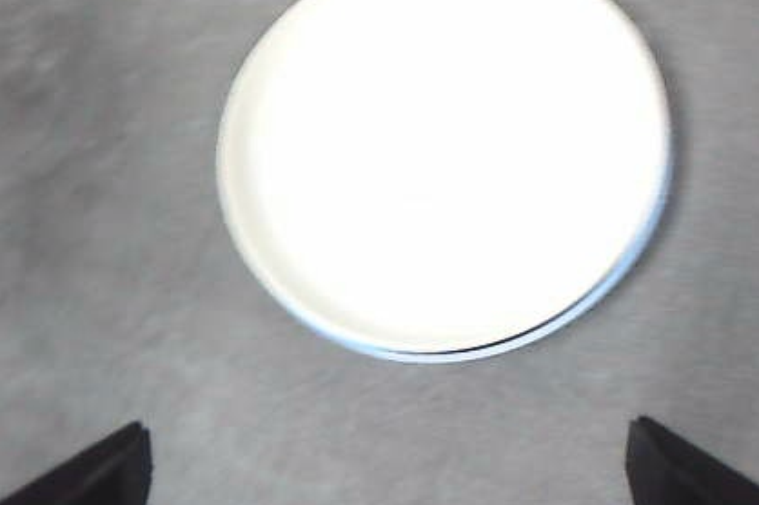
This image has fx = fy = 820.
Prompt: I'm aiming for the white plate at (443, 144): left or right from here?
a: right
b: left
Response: a: right

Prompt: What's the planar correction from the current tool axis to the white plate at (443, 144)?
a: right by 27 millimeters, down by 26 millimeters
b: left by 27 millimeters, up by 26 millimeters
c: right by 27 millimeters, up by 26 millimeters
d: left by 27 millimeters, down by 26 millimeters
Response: a: right by 27 millimeters, down by 26 millimeters

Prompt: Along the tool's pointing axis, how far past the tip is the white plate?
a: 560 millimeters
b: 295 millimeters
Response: b: 295 millimeters

